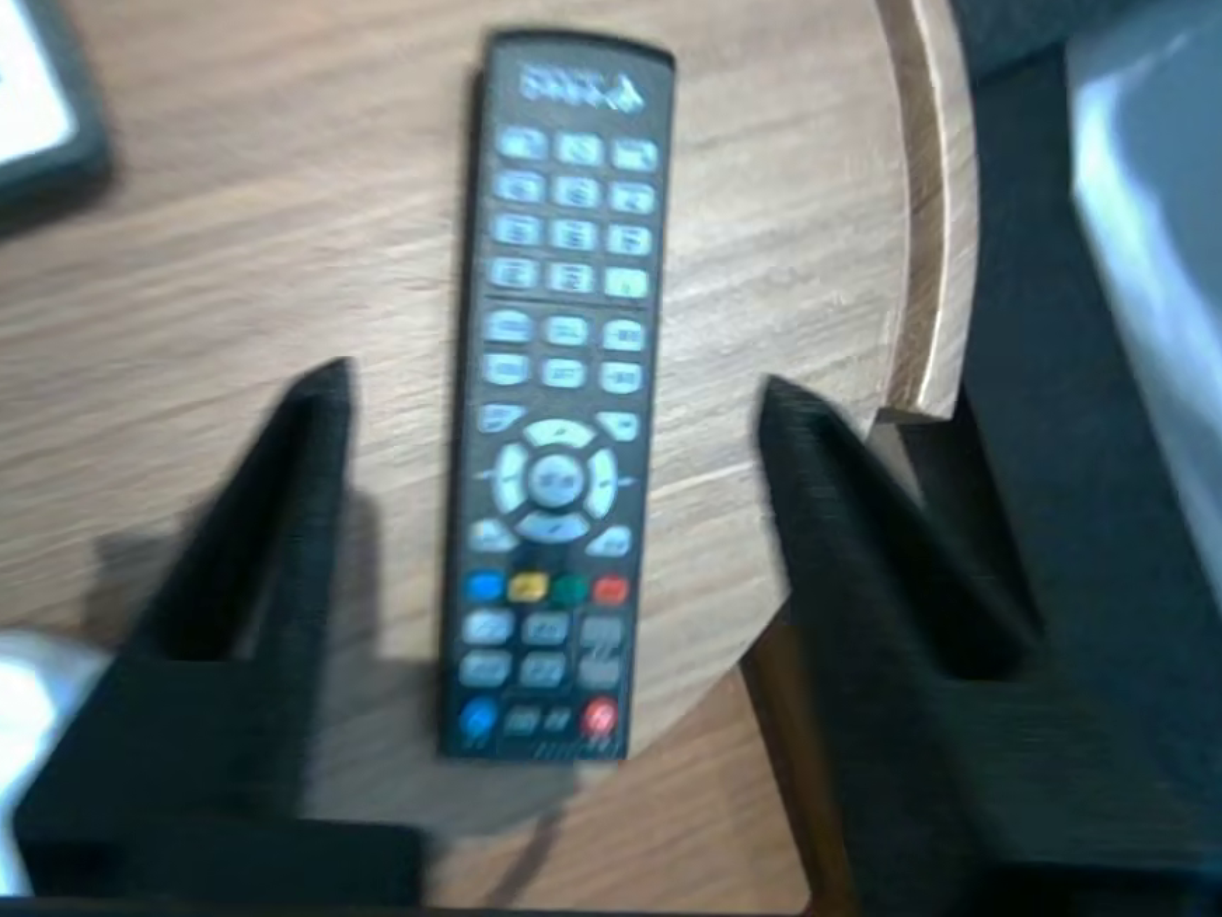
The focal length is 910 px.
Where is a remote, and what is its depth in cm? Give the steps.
Location: (512, 452)
Opposite edges: (530, 760), (578, 32)
Size in the image = √((578 − 530)² + (760 − 32)²) = 730 px
True size ≈ 20.0 cm
Depth = focal length × true size ÷ size in the image = 910 × 20.0 ÷ 730 = 24.9 cm
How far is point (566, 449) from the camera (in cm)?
24.4
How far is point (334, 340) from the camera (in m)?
0.25
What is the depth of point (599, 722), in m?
0.25
